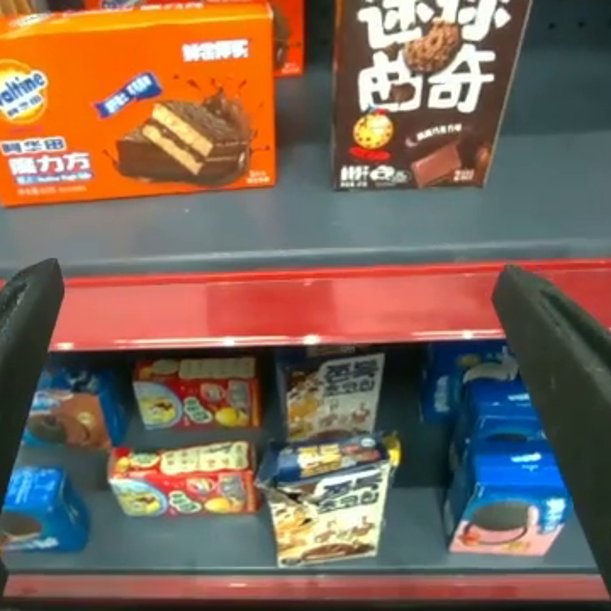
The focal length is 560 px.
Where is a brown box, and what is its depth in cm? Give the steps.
Position in the image: (425, 65)
Edge pixels: (335, 95), (506, 95)
Apparent span = 506 − 335 = 171 px
Real span ≈ 9.1 cm
Depth = focal length × real span / apparent span = 560 × 9.1 / 171 = 29.8 cm
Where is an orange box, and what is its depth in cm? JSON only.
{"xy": [116, 99], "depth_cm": 30.6}
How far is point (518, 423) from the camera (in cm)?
53.5
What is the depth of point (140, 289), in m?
0.301
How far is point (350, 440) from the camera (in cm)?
51.5
